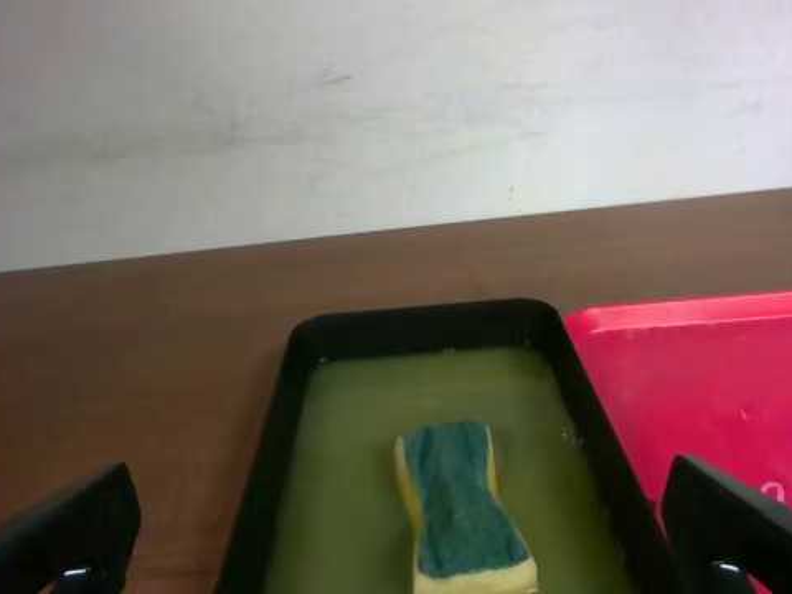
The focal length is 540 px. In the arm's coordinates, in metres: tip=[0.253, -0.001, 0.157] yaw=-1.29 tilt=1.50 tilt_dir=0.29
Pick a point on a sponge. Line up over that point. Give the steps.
Sponge: pixel (474, 558)
Spot straight below the gripper: below the image
Gap right in the image ~ 0.018 m
Gap up in the image ~ 0.077 m
Image right, in the arm's axes = (cos(yaw), sin(yaw)) = (cos(-1.29), sin(-1.29)) = (0.277, -0.961)
Image up, in the arm's axes = (-sin(yaw), cos(yaw)) = (0.961, 0.277)
Move = gap right * image right + gap up * image up = 0.018 * (0.277, -0.961) + 0.077 * (0.961, 0.277) = (0.079, 0.004) m
Goal = tip + move = (0.253, -0.001) + (0.079, 0.004) = (0.332, 0.003) m
Length of the move = sqrt(0.079**2 + 0.004**2) = 0.079 m
Lined up to begin with (within 0.02 m)? 0.079 >= 0.02, so no
